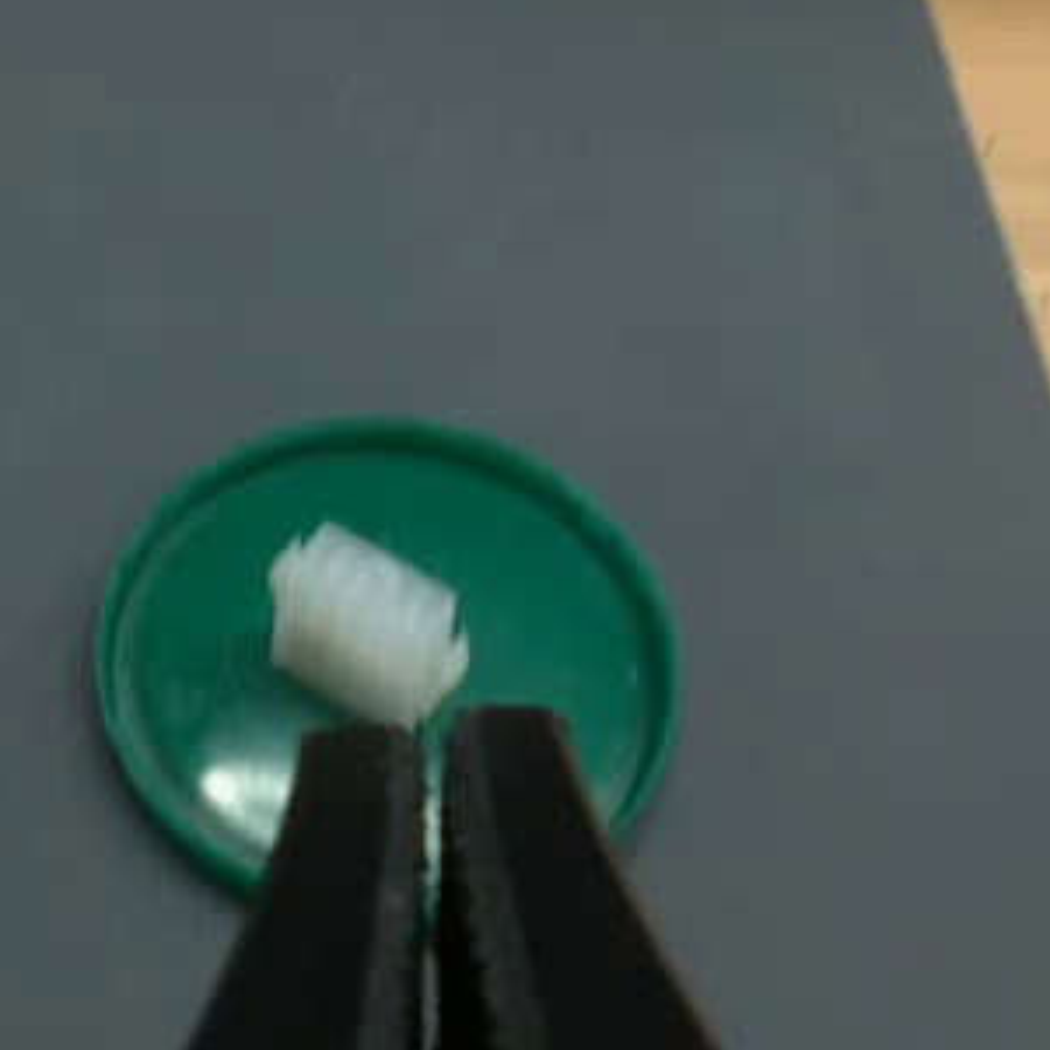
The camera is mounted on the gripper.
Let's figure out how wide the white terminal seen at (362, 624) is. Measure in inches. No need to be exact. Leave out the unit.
1
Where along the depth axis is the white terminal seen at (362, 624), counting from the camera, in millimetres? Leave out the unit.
307
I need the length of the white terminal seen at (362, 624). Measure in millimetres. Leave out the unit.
32
